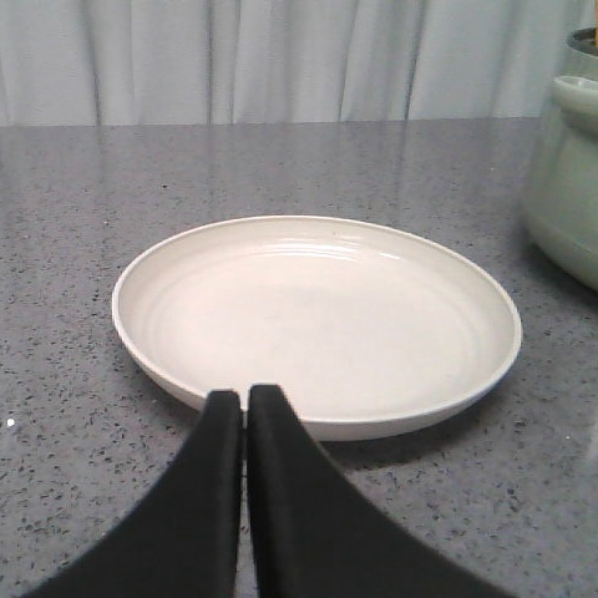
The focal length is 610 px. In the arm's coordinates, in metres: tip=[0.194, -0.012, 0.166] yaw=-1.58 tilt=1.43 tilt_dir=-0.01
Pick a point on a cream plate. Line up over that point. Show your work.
Cream plate: at (317, 318)
Going straight down, the gripper lands: below the image
Error right in the image: about 0.044 m
Error up in the image: about 0.180 m
Image right, in the arm's axes = (cos(yaw), sin(yaw)) = (cos(-1.58), sin(-1.58)) = (-0.009, -1.000)
Image up, in the arm's axes = (-sin(yaw), cos(yaw)) = (1.000, -0.009)
Move = error right * image right + error up * image up = 0.044 * (-0.009, -1.000) + 0.180 * (1.000, -0.009) = (0.180, -0.046) m
Target = tip + move = (0.194, -0.012) + (0.180, -0.046) = (0.374, -0.058) m
Distance to move = sqrt(0.180^2 + (-0.046)^2) = 0.186 m
Lined up before moving (within 0.02 m)? 0.186 >= 0.02, so no
